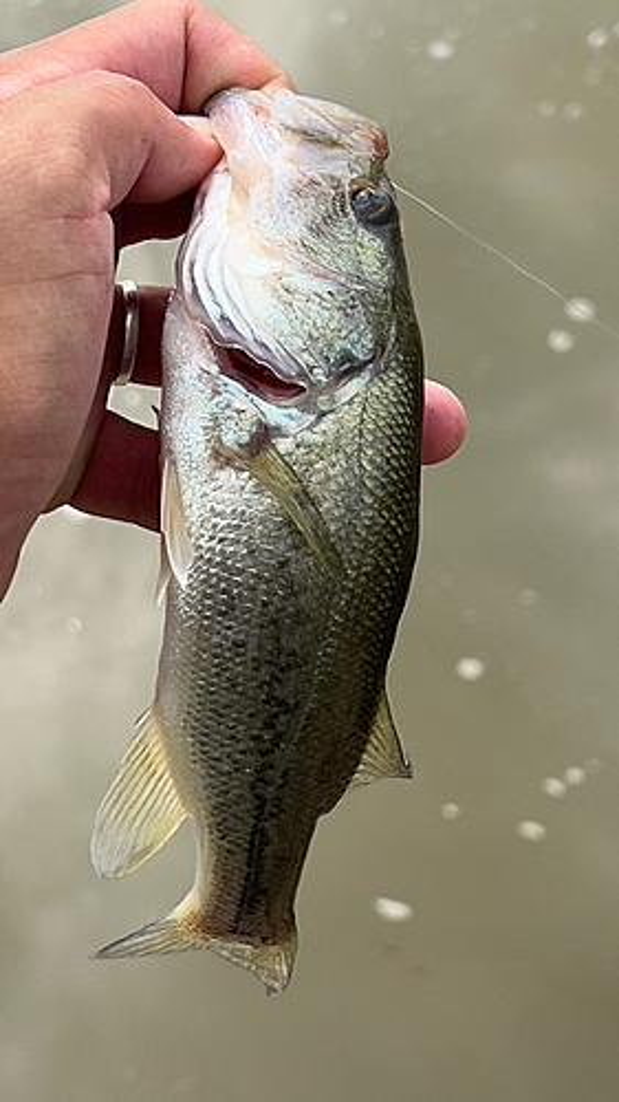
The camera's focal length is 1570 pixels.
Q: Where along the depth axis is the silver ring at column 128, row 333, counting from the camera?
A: Roughly 0.318 metres.
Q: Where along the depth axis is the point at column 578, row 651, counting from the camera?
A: Roughly 0.419 metres.
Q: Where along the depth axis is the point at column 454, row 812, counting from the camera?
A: Roughly 0.407 metres.
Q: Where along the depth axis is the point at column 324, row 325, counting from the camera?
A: Roughly 0.267 metres.
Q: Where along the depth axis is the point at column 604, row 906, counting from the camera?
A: Roughly 0.399 metres.
